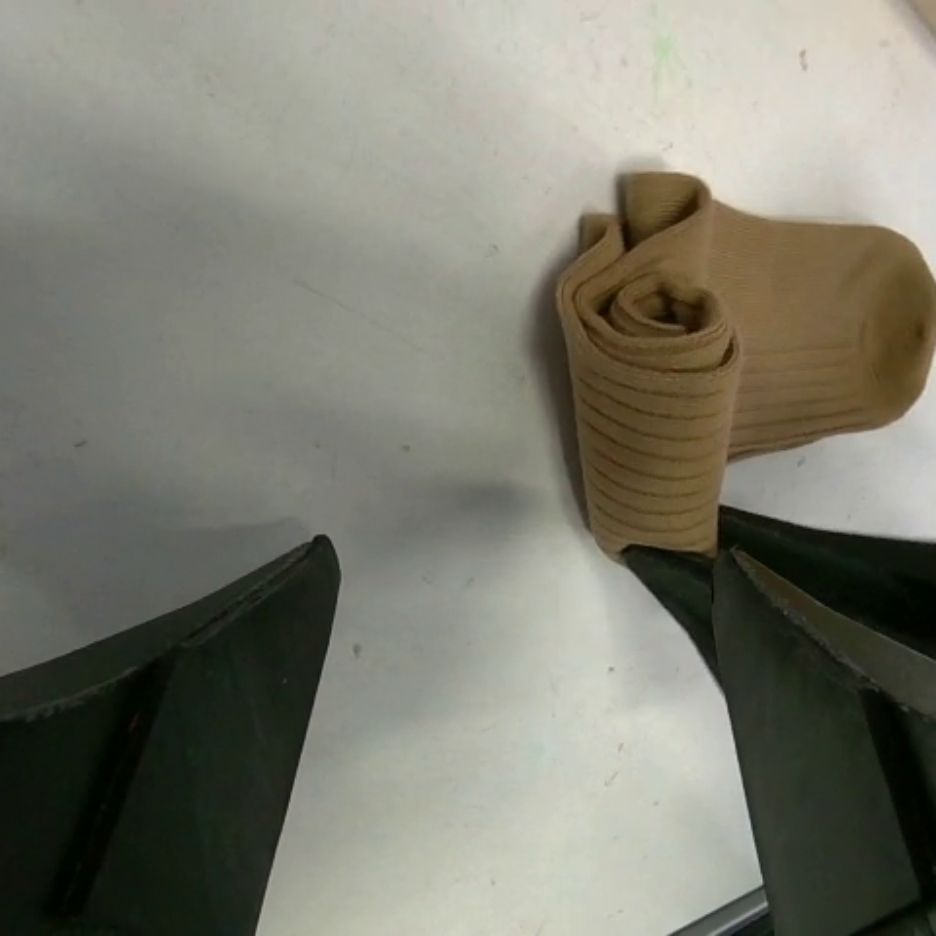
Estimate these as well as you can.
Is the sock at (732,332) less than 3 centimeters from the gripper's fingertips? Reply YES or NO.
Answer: NO
